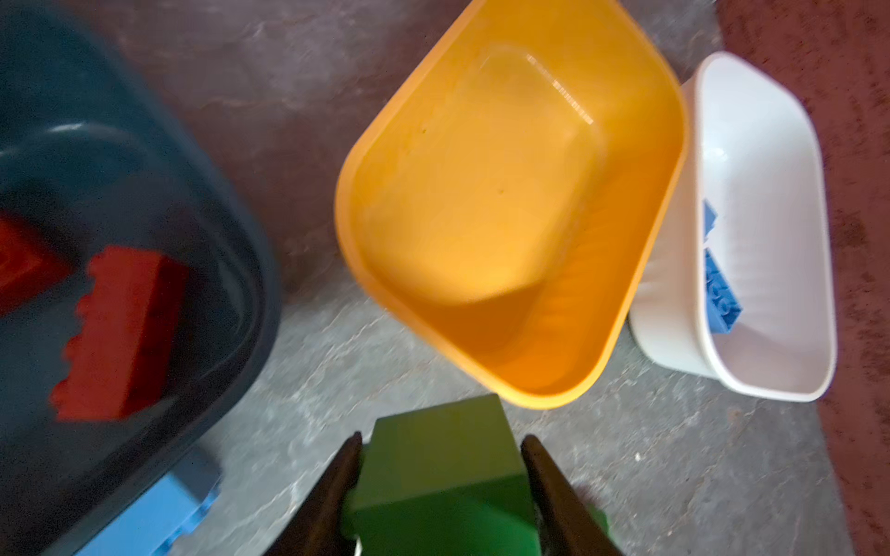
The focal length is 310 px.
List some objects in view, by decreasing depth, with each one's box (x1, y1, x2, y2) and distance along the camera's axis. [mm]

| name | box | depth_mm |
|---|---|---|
| white plastic container | [630, 52, 837, 402] | 316 |
| blue toy block | [705, 249, 742, 334] | 275 |
| yellow plastic container | [336, 0, 687, 409] | 233 |
| blue toy block | [76, 448, 221, 556] | 128 |
| red toy block | [50, 246, 188, 421] | 125 |

